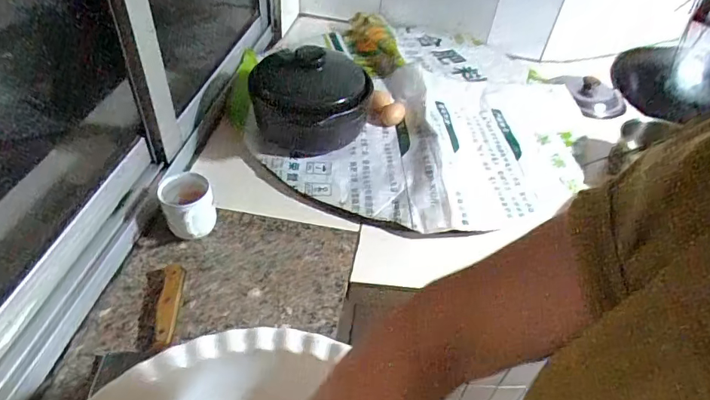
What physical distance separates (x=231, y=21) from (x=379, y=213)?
81.7 cm

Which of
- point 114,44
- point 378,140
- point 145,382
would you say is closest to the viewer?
point 145,382

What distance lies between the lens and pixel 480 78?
3.864 ft

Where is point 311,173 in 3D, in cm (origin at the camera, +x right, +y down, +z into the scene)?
(-7.7, -4.6, 82.3)

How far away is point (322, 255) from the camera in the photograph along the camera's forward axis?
2.323 feet

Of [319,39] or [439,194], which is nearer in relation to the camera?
[439,194]

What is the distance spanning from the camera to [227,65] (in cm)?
134.0

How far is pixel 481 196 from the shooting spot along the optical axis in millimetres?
806

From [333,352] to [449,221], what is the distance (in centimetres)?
35.5

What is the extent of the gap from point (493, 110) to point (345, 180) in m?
0.43

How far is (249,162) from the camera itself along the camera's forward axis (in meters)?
0.86

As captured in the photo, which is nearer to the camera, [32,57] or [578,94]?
[32,57]

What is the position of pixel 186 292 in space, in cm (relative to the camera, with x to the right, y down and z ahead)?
(-23.7, 13.0, 65.5)

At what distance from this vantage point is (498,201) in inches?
32.27

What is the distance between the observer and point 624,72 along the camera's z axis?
1236 mm

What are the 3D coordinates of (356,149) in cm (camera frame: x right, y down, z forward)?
(0.4, -9.7, 89.9)

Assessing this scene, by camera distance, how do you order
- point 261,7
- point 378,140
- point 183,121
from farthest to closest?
point 261,7 > point 378,140 > point 183,121

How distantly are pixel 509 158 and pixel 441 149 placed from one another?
14.4 cm

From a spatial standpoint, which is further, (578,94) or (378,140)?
(578,94)

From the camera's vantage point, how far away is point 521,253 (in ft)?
2.63

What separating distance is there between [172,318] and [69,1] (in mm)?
456

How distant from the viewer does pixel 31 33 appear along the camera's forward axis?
699 mm

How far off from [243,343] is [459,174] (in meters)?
0.52
